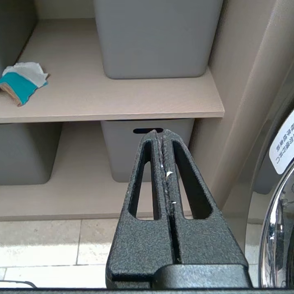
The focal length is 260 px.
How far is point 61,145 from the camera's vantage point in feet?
3.389

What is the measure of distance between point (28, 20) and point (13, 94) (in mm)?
316

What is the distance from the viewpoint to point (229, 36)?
1.724ft

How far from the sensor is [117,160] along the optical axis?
0.840 metres

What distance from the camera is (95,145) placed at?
1.034 metres

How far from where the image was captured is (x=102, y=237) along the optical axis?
2.764ft

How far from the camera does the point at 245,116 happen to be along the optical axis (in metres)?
0.518

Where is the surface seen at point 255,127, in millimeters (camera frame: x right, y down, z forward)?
(218, -39, 529)

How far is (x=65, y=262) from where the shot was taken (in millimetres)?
784

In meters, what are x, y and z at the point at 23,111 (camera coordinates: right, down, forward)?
(-0.262, -0.075, 0.549)

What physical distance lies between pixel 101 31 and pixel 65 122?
2.151 ft

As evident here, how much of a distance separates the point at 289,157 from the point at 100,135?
848 millimetres

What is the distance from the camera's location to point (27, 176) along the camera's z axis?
87.0cm

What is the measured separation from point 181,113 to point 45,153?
536mm

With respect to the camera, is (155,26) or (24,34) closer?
(155,26)

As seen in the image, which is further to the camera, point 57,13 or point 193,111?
point 57,13

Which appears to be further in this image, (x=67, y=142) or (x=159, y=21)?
(x=67, y=142)
